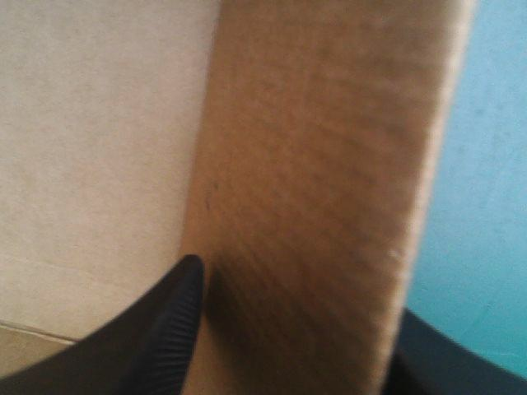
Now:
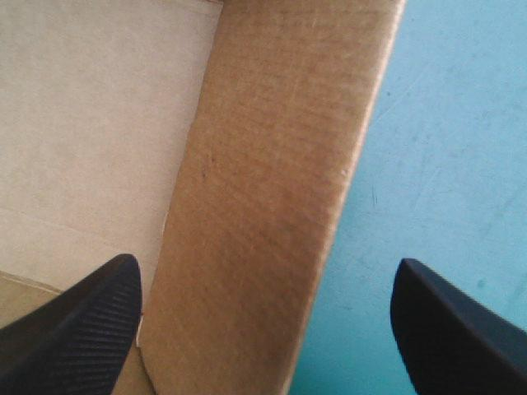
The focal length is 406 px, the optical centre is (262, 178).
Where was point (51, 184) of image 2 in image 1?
[16, 215]
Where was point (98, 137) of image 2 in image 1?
[59, 151]
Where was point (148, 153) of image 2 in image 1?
[125, 165]
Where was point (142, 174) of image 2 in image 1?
[122, 193]
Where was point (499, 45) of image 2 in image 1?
out of view
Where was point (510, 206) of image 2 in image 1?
out of view
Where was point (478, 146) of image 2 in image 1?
out of view
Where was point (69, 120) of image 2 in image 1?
[21, 134]
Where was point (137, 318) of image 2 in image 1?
on the gripper
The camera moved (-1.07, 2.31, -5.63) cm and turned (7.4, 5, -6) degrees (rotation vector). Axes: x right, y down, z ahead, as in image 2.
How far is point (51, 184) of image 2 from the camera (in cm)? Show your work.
Match in image 1: (16, 215)
Lens distortion: small
Without the rotation = (16, 215) rotated by (-7.4, -5, 6) degrees = (-46, 242)
Parallax in x = -46 - 51 = -97 px
Pixels from centre = -46 - 262 = -308 px
Depth = (focal length × move right - pixels from centre × move ahead) / parallax = (406 × (-1.07) - (-308) × (-5.63)) / (-97) = (-434.42 - 1734.04) / (-97) = -2168.46 / (-97) = 22.4 cm
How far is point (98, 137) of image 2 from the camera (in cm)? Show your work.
Match in image 1: (59, 151)
Lens distortion: small
Without the rotation = (59, 151) rotated by (-7.4, -5, 6) degrees = (15, 179)
Parallax in x = 15 - 98 = -83 px
Pixels from centre = 15 - 262 = -247 px
Depth = (focal length × move right - pixels from centre × move ahead) / parallax = (406 × (-1.07) - (-247) × (-5.63)) / (-83) = (-434.42 - 1390.61) / (-83) = -1825.03 / (-83) = 22.0 cm
